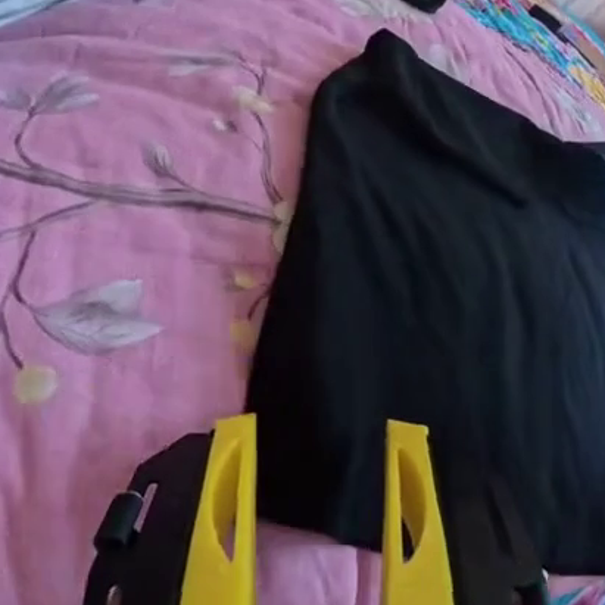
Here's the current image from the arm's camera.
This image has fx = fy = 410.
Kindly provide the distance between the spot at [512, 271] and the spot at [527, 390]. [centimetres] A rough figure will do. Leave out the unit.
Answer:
9
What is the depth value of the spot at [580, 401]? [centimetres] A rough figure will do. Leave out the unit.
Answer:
29
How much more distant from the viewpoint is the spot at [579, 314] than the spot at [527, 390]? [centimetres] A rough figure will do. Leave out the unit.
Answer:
6
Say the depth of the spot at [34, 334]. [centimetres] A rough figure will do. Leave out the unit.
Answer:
16
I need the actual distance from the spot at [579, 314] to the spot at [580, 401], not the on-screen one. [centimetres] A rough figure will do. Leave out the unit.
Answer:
8
